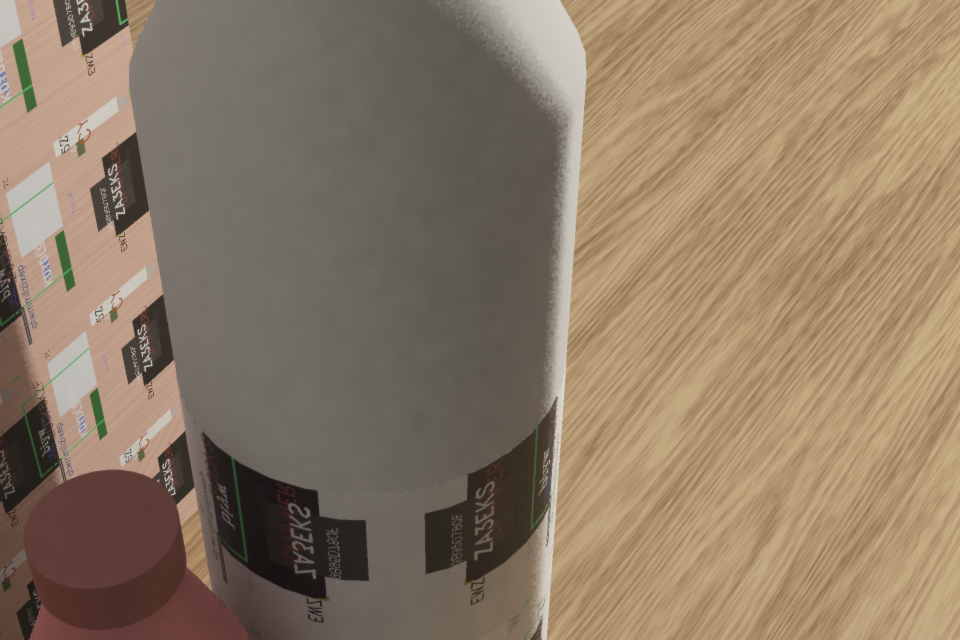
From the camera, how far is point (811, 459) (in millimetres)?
543

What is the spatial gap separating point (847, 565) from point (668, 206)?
18.9 centimetres

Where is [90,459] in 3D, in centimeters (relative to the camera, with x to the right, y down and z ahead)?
(-11.3, 4.0, 45.6)

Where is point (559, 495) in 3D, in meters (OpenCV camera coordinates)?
(0.027, 0.059, 0.530)

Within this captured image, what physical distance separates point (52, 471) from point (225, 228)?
183 millimetres

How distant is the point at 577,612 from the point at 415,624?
0.479 ft

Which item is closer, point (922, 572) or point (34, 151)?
point (34, 151)

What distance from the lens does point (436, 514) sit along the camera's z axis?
0.334m

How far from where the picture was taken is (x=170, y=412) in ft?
1.591

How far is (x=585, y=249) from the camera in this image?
2.045 ft

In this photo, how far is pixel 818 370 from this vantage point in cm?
57.5

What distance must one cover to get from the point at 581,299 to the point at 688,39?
190 mm

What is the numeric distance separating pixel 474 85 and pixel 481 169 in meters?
0.015

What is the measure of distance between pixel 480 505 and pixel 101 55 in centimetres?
15.2

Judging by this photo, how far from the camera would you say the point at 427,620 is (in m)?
0.358

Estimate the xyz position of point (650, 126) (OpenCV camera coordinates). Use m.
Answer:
(0.074, -0.084, 0.684)

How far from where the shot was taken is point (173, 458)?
0.497 m

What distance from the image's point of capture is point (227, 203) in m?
0.281

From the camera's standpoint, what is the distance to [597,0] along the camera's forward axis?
0.759 metres

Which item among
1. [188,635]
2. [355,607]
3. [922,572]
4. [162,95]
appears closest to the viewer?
[162,95]

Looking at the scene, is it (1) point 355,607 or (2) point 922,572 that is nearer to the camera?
(1) point 355,607

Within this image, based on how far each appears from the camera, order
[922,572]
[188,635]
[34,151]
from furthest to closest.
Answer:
[922,572]
[34,151]
[188,635]

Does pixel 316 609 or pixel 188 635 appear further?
pixel 316 609
